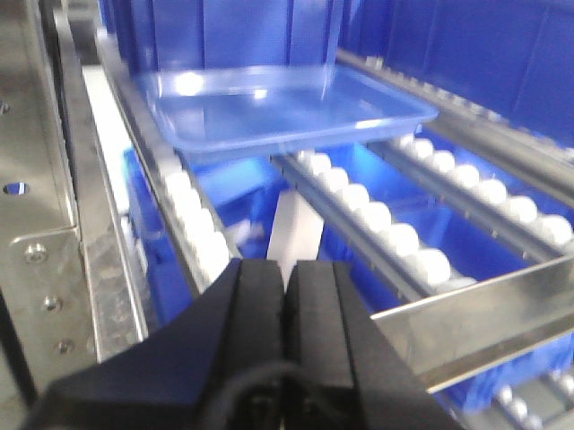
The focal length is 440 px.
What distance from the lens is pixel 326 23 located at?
69.3cm

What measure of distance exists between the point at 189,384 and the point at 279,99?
606 millimetres

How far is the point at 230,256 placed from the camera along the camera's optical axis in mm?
322

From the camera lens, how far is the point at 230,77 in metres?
0.66

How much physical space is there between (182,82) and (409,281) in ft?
1.40

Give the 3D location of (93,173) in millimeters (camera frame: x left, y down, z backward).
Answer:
(140, -17, -344)

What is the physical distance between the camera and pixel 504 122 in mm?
609

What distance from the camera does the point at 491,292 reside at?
28.6 cm

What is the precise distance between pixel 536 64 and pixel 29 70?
56.7cm

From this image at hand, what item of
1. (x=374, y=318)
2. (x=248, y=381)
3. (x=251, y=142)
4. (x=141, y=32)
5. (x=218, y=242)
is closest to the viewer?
(x=248, y=381)

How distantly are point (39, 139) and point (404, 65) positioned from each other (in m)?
0.66

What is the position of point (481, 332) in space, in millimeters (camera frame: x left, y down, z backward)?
(-137, 92, -300)

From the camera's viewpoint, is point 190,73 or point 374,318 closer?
point 374,318

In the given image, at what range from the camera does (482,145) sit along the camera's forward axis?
1.764 ft

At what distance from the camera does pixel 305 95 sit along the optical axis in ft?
2.19

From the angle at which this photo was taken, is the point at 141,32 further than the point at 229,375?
Yes

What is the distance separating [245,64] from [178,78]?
117mm

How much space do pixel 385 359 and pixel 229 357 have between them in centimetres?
2.7

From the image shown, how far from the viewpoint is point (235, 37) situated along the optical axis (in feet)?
2.15

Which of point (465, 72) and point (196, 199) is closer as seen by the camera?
point (196, 199)

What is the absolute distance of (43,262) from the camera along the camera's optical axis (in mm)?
298

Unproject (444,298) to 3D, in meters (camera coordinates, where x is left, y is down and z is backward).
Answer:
(-0.099, 0.061, -0.265)

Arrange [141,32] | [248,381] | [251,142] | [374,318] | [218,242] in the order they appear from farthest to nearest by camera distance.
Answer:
[141,32] → [251,142] → [218,242] → [374,318] → [248,381]
